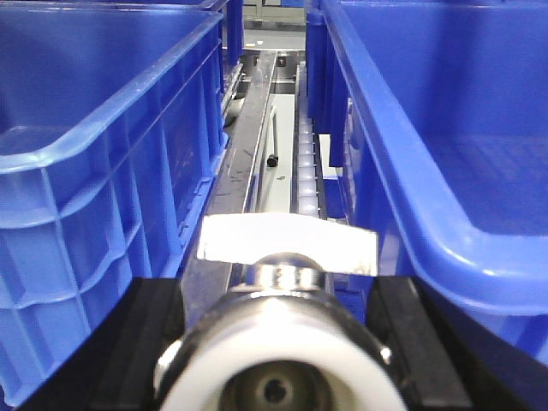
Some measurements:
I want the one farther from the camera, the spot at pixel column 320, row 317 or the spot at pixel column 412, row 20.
It's the spot at pixel column 412, row 20.

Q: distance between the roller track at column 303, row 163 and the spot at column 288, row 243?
approx 0.368 metres

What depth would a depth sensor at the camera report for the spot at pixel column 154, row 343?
Approximately 0.083 metres.

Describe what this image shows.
A wrist-camera view of a gripper with a round, pale tip in front of two blue plastic bins, with a metal rail and a strip of rollers running between them.

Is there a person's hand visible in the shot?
No, there's no hand in view.

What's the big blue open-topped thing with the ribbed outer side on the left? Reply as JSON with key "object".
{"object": "plastic bin"}

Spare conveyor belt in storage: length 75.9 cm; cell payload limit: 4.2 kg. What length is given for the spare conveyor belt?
75.9 cm

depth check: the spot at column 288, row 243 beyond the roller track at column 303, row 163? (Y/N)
N.

